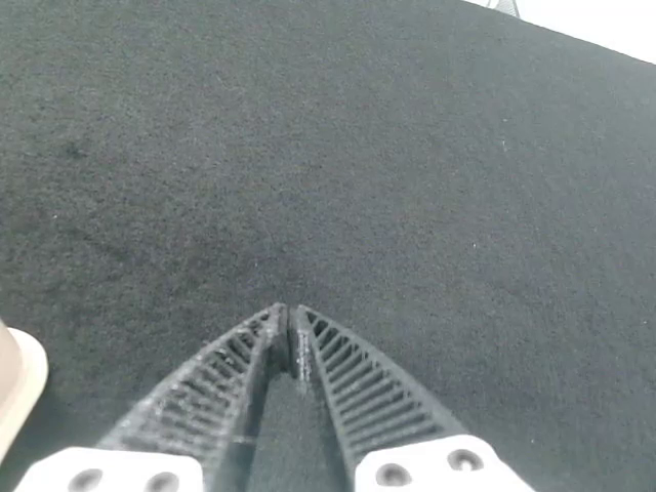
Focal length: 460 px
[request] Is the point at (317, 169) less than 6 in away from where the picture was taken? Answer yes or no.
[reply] no
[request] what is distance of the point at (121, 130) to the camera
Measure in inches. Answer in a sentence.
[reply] The z-distance from the camera to the point at (121, 130) is 8.3 in.
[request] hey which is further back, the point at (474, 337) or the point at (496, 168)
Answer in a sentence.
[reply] Between the point at (474, 337) and the point at (496, 168), the more distant from the lens is the point at (496, 168).
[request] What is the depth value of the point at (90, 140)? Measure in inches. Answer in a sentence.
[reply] From where the picture was taken, the point at (90, 140) is about 8.1 in away.
